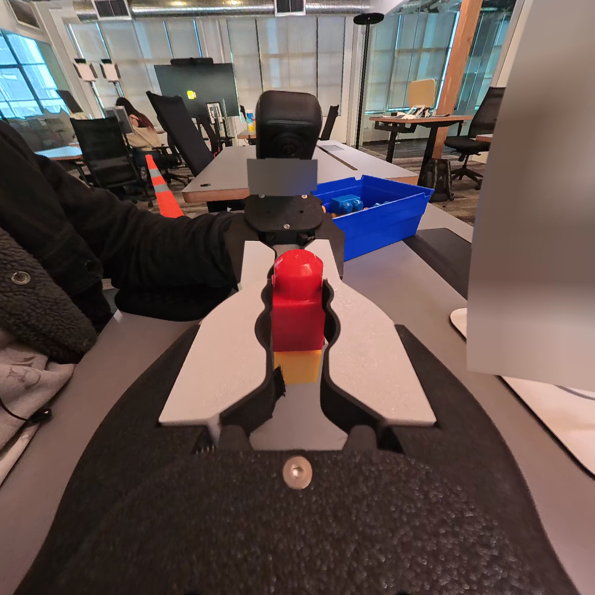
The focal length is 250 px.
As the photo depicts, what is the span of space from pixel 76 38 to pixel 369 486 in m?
8.284

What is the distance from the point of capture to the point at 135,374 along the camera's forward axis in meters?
0.304

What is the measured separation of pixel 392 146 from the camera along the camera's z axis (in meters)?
3.542

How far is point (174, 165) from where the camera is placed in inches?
158.90

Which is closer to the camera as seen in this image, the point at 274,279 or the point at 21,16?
the point at 274,279

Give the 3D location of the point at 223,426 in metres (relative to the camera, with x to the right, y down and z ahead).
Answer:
(-0.019, 0.033, 0.064)

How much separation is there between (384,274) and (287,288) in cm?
37.3

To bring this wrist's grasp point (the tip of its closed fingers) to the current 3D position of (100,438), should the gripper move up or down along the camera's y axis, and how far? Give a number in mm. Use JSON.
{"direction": "down", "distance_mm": 42}

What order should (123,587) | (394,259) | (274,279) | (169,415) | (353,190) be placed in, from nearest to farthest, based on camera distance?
(123,587), (169,415), (274,279), (394,259), (353,190)

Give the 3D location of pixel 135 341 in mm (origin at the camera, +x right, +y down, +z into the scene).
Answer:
(-226, 61, 349)

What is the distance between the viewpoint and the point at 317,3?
4.876 m

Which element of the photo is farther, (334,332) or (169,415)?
(334,332)

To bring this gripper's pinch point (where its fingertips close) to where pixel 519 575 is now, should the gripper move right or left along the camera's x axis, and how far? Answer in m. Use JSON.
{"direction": "right", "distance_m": 0.034}

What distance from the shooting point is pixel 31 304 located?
0.257 meters

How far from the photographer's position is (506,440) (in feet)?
0.747

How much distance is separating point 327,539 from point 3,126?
0.475 metres

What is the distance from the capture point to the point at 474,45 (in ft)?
15.036

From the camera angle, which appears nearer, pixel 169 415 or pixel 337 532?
pixel 337 532

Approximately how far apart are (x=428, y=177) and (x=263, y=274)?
345.6cm

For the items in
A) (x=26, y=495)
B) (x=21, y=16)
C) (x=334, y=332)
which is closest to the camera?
(x=334, y=332)

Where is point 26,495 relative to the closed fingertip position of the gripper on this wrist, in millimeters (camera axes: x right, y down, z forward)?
(-227, 175, 65)

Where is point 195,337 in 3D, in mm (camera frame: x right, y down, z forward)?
(-36, 14, 87)

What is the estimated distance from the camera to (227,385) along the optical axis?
7.1 cm

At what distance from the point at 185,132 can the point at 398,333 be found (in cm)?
131.9

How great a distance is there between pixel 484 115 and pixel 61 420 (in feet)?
15.136

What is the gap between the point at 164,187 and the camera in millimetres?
2072

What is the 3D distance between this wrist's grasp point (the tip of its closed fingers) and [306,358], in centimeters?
5.0
